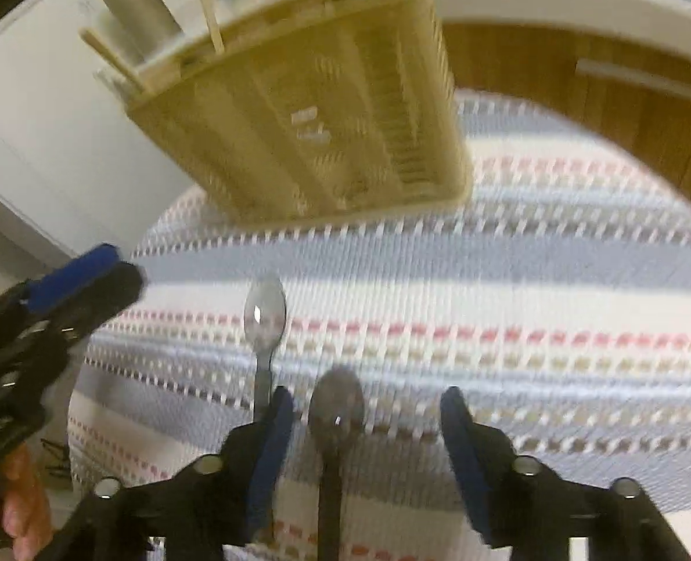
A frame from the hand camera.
Query: Estimate how far from the lens the spot at pixel <247, 206> is.
A: 24.9 cm
B: 228.4 cm
C: 52.2 cm
D: 109.2 cm
Result: A
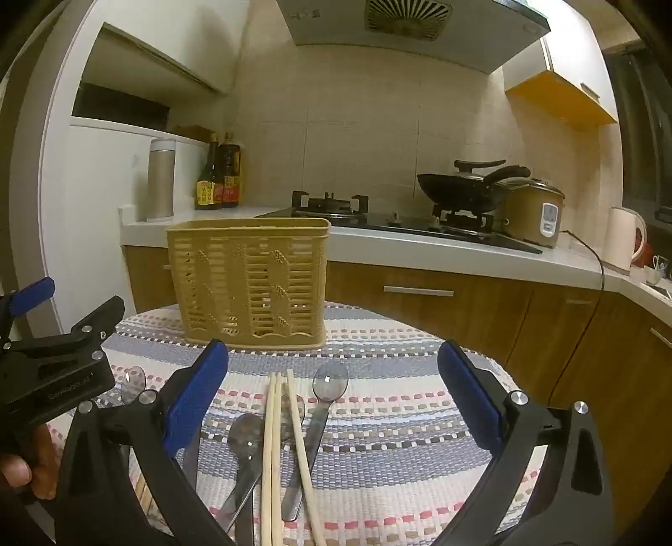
Query: Estimate how far from the lens the spot at pixel <512, 368> is.
A: 18.2 cm
B: 54.3 cm
C: 31.4 cm
Result: B
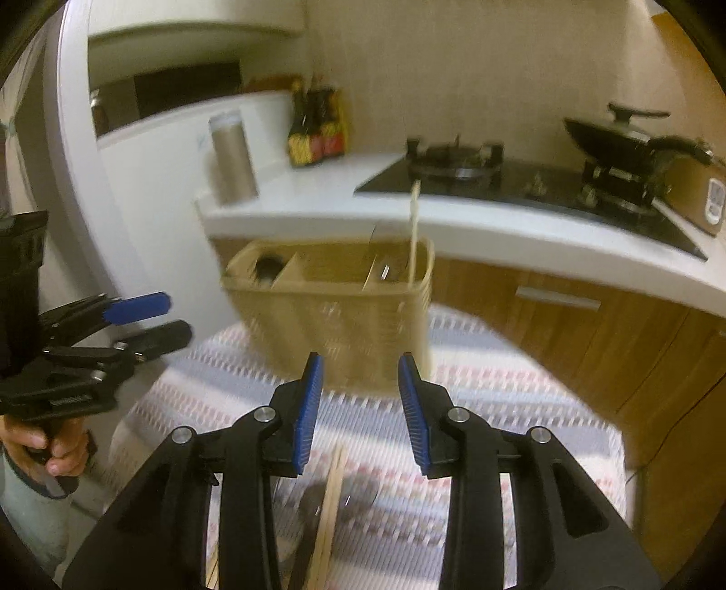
Query: Estimate how far from the lens the spot at pixel <283, 270> is.
A: 13.0 cm
B: 28.0 cm
Result: B
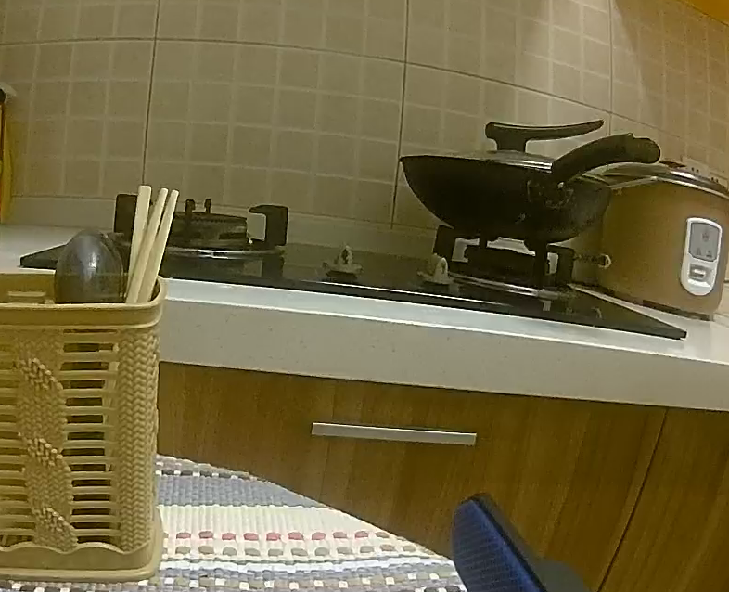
Query: Estimate how far from the lens the spot at pixel <307, 156> is.
A: 421.6 cm
B: 202.8 cm
C: 97.5 cm
D: 876.5 cm
Result: C
